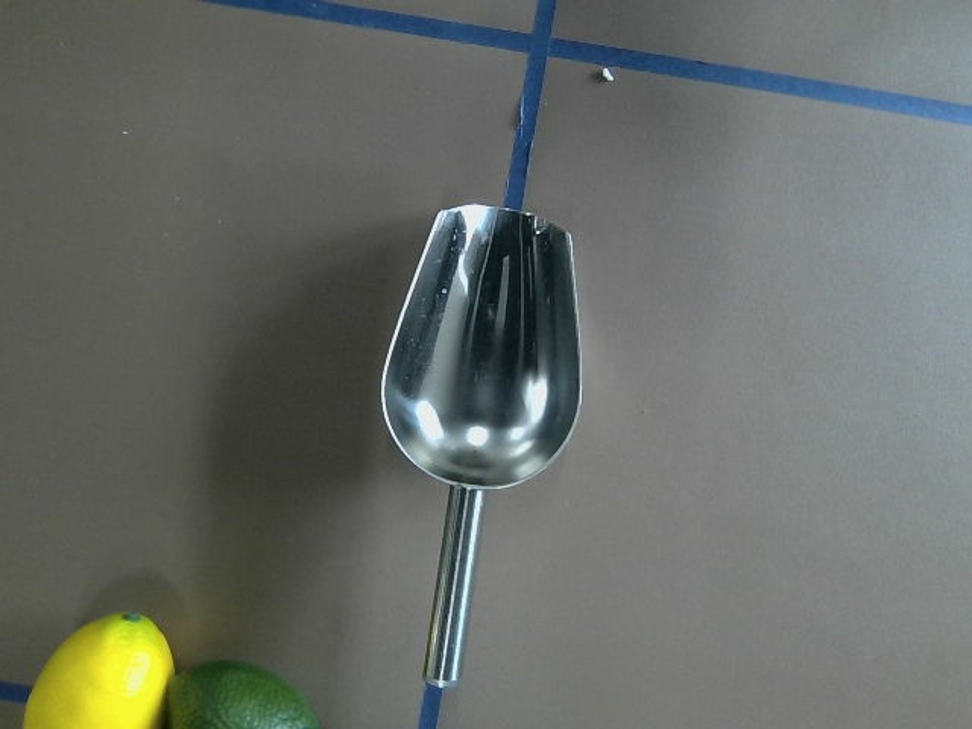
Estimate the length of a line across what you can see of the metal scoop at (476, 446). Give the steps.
Real span ≈ 8.0 cm
Edge pixels: (400, 446), (562, 446)
Span in the image = 562 − 400 = 162 px
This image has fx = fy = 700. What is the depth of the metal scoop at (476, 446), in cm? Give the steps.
Distance from the camera = focal length × real span ÷ span in the image = 700 × 8.0 ÷ 162 = 34.6 cm
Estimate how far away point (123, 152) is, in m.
0.385
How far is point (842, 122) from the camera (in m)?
0.384
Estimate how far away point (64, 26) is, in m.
0.383
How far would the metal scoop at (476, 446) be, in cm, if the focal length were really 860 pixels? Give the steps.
Distance from the camera = focal length × real span ÷ span in the image = 860 × 8.0 ÷ 162 = 42.5 cm
